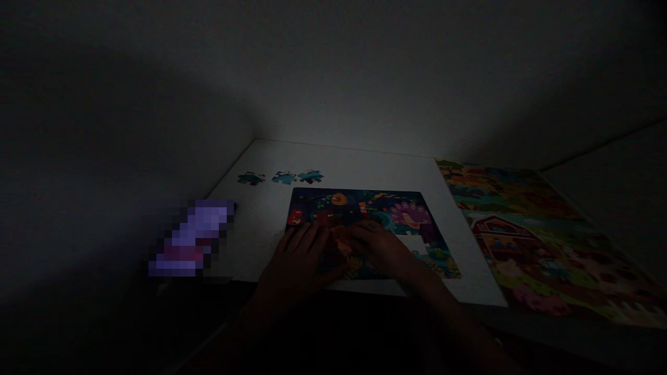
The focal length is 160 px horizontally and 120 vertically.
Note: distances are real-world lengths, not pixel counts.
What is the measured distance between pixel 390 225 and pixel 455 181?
0.280m

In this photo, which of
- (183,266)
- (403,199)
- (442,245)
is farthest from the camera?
(403,199)

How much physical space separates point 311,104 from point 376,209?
44.0 cm

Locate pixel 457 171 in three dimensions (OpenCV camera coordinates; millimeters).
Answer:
(374, -65, 477)

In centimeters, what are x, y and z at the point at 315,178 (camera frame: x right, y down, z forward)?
(-3.8, -3.3, 40.7)

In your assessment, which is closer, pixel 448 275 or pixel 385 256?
pixel 385 256

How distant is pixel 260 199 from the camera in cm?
35.0

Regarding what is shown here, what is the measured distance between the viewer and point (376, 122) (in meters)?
0.500

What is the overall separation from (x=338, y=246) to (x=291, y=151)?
355 millimetres

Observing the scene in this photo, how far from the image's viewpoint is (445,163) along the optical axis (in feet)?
1.643

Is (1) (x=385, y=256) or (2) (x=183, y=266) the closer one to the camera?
(1) (x=385, y=256)

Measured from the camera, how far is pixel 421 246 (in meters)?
0.312

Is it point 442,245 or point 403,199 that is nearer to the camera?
point 442,245

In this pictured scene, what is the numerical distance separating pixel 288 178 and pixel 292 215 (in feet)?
0.434

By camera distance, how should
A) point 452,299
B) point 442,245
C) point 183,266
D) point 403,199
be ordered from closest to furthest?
point 452,299, point 183,266, point 442,245, point 403,199

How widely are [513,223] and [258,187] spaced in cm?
59.3

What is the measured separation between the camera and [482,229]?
0.349 metres

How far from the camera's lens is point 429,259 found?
0.294 m

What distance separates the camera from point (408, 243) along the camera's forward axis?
1.026 feet

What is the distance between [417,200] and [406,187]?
0.169 feet

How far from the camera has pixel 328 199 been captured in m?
0.366

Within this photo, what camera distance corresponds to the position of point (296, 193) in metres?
0.372

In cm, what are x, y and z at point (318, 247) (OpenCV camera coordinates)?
(-2.0, 13.3, 27.3)
